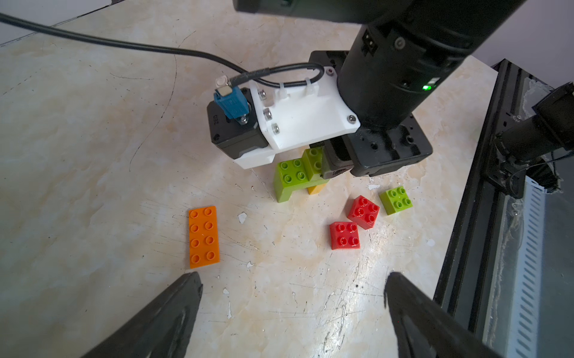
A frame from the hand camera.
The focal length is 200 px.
gripper aperture needed for the orange plate?
a) 0.023 m
b) 0.015 m
c) 0.010 m
d) 0.033 m
Answer: d
distance camera the red brick seen at (363,212)
a) 0.412 m
b) 0.628 m
c) 0.271 m
Answer: c
distance camera the giraffe
a) 0.234 m
b) 0.373 m
Answer: a
Out of the orange plate and the lime brick seen at (396,200), which is closer in?
a) the orange plate
b) the lime brick
Answer: a
